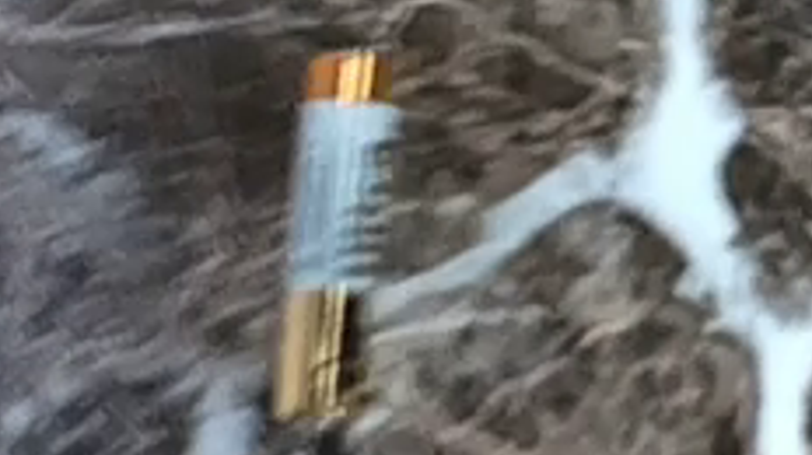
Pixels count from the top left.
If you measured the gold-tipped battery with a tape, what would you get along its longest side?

Approx. 44 millimetres

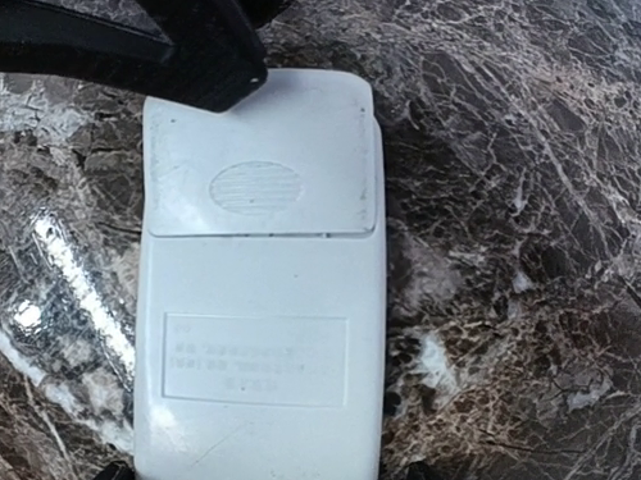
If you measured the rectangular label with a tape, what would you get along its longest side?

Approx. 37 millimetres

